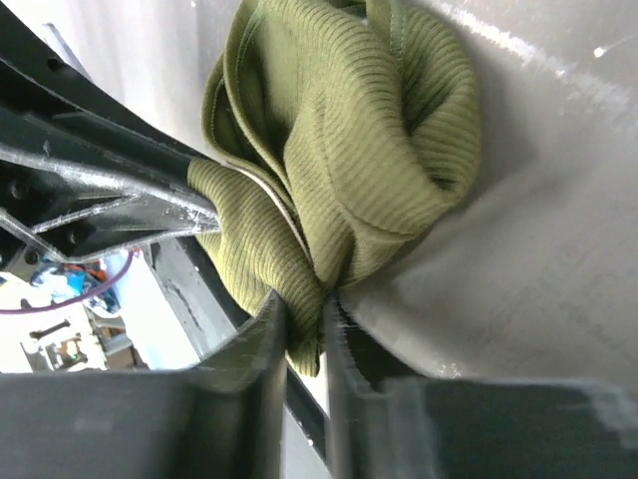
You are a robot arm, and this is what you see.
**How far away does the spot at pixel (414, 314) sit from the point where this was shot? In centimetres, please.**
Depth: 12.5 cm.

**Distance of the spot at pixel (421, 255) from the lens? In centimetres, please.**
Around 11.4 cm.

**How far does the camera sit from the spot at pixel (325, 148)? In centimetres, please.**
The depth is 9.8 cm.

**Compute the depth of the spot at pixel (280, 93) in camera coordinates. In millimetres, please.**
Its depth is about 126 mm.

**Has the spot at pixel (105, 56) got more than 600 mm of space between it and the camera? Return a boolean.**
False

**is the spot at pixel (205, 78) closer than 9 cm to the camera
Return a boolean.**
False

